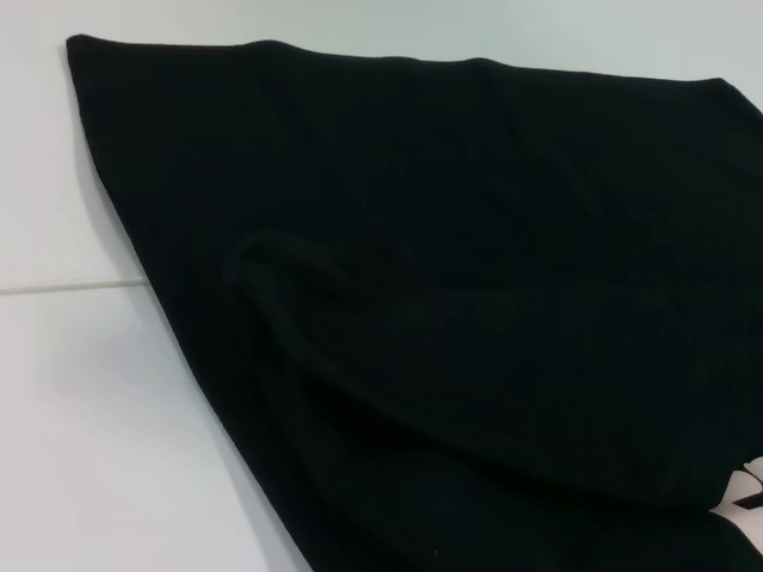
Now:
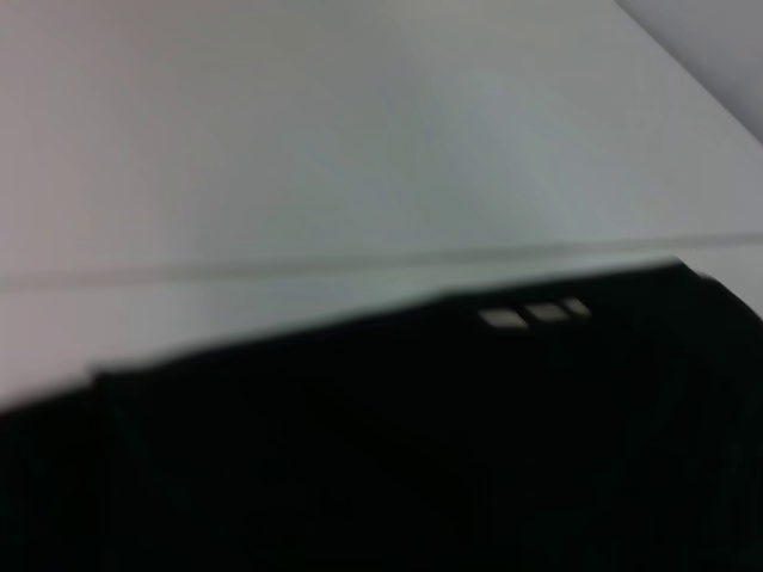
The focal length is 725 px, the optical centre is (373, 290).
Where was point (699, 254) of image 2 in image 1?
out of view
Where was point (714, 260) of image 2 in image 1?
out of view
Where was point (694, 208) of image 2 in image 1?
out of view
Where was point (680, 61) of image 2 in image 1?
out of view
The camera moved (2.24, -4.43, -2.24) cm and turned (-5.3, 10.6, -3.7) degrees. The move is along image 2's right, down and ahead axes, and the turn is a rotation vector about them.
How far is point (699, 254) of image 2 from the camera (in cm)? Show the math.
Same point in image 1: out of view, so can't triangulate
Depth by eye ≈ 59.4 cm
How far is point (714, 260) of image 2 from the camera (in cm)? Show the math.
Same point in image 1: out of view, so can't triangulate
Depth by eye ≈ 59.8 cm
